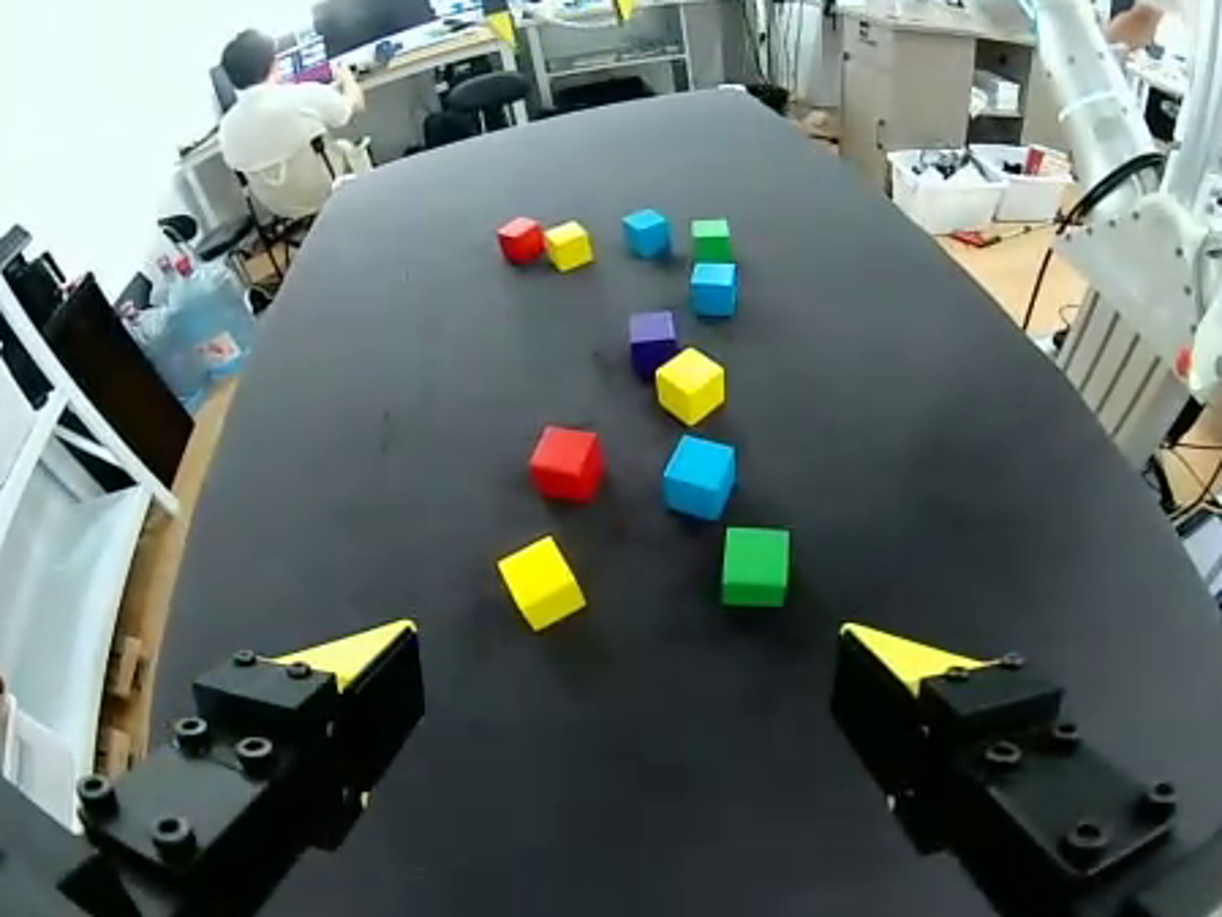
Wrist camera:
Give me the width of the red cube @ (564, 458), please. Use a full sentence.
The width across the red cube @ (564, 458) works out to 40 mm.
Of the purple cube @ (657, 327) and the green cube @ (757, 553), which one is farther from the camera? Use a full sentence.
Comparing how far the green cube @ (757, 553) and the purple cube @ (657, 327) are from the camera, the farther is the purple cube.
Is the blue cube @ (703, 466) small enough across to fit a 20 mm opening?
Nope.
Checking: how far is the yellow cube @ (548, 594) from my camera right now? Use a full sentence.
Relative to the camera, the yellow cube @ (548, 594) sits at a depth of 262 mm.
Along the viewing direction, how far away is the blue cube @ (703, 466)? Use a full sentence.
Judging by eye, the blue cube @ (703, 466) is 299 mm from the camera.
